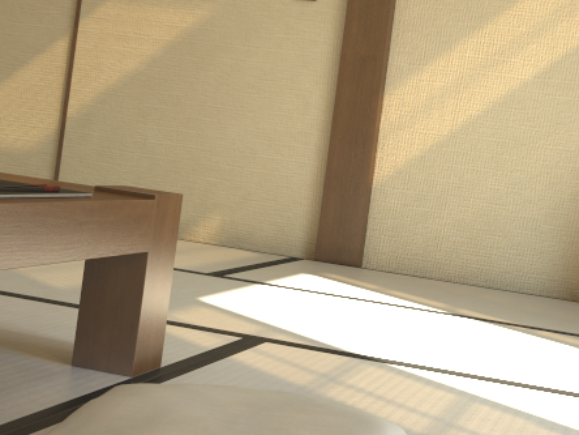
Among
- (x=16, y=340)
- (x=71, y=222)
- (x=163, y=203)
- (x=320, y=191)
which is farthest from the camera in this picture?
(x=320, y=191)

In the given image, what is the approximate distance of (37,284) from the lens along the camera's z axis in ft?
10.7

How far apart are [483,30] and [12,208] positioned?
328cm

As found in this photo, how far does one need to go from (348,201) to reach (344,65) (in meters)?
0.57

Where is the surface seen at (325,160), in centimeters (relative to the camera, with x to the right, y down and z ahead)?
(15, -25, 493)

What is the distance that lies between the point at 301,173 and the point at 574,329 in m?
1.63

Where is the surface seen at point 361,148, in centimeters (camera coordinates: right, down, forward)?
(30, -29, 479)

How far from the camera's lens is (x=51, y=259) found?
188 centimetres

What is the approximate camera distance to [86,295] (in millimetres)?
2267

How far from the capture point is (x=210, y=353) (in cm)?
257

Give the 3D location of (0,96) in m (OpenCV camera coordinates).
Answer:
(-1.34, -0.57, 5.43)

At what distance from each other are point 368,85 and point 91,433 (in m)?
3.34

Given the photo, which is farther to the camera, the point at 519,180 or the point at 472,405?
the point at 519,180

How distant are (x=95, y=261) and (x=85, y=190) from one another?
14 cm

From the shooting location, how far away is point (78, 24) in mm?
5272

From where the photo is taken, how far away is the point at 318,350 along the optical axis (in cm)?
276

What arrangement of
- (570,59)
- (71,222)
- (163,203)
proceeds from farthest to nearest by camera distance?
(570,59), (163,203), (71,222)

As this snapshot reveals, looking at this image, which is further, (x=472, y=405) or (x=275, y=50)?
(x=275, y=50)

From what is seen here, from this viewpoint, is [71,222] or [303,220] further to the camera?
[303,220]

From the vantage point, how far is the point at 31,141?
5.39 meters

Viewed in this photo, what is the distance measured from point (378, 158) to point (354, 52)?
0.46m

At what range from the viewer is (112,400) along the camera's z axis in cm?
171

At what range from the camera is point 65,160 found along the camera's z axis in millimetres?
5308
